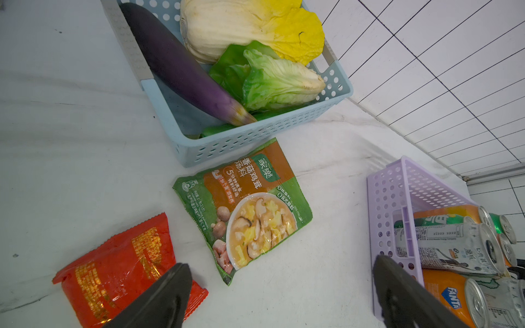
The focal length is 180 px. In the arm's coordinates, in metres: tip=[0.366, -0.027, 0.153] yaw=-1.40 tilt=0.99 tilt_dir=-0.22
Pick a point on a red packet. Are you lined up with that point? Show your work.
Red packet: pixel (113, 274)
Where the gripper would land, going straight down: (210, 259)
Offset right in the image ≈ -0.079 m
Offset up in the image ≈ -0.008 m
Image right, in the arm's axes = (cos(yaw), sin(yaw)) = (cos(-1.40), sin(-1.40)) = (0.170, -0.985)
Image up, in the arm's axes = (-sin(yaw), cos(yaw)) = (0.985, 0.170)
Move = offset right * image right + offset up * image up = -0.079 * (0.170, -0.985) + (-0.008) * (0.985, 0.170) = (-0.021, 0.076) m
New position = tip + move = (0.366, -0.027) + (-0.021, 0.076) = (0.345, 0.049) m
Distance to move = sqrt((-0.021)^2 + 0.076^2) = 0.079 m
Lined up (within 0.02 m)? 0.079 >= 0.02, so no
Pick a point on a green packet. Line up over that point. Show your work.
Green packet: pixel (245, 202)
Where the gripper would land, going straight down: (210, 259)
Offset right in the image ≈ 0.033 m
Offset up in the image ≈ 0.061 m
Image right, in the arm's axes = (cos(yaw), sin(yaw)) = (cos(-1.40), sin(-1.40)) = (0.170, -0.985)
Image up, in the arm's axes = (-sin(yaw), cos(yaw)) = (0.985, 0.170)
Move = offset right * image right + offset up * image up = 0.033 * (0.170, -0.985) + 0.061 * (0.985, 0.170) = (0.066, -0.022) m
New position = tip + move = (0.366, -0.027) + (0.066, -0.022) = (0.432, -0.049) m
Distance to move = sqrt(0.066^2 + (-0.022)^2) = 0.070 m
Lined up before the move (within 0.02 m)? 0.070 >= 0.02, so no
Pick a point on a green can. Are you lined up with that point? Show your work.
Green can: pixel (447, 219)
Where the gripper would land, going straight down: (210, 259)
Offset right in the image ≈ 0.372 m
Offset up in the image ≈ 0.055 m
Image right, in the arm's axes = (cos(yaw), sin(yaw)) = (cos(-1.40), sin(-1.40)) = (0.170, -0.985)
Image up, in the arm's axes = (-sin(yaw), cos(yaw)) = (0.985, 0.170)
Move = offset right * image right + offset up * image up = 0.372 * (0.170, -0.985) + 0.055 * (0.985, 0.170) = (0.117, -0.357) m
New position = tip + move = (0.366, -0.027) + (0.117, -0.357) = (0.483, -0.384) m
Distance to move = sqrt(0.117^2 + (-0.357)^2) = 0.376 m
Lined up (within 0.02 m)? 0.376 >= 0.02, so no
